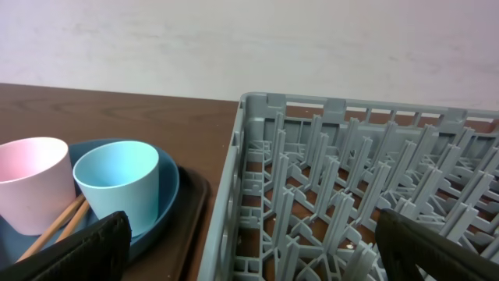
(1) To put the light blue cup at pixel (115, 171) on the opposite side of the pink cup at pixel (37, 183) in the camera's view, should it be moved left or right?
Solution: Left
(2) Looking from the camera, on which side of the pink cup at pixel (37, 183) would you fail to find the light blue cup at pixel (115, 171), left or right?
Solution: Left
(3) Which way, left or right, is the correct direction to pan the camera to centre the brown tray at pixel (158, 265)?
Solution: Left
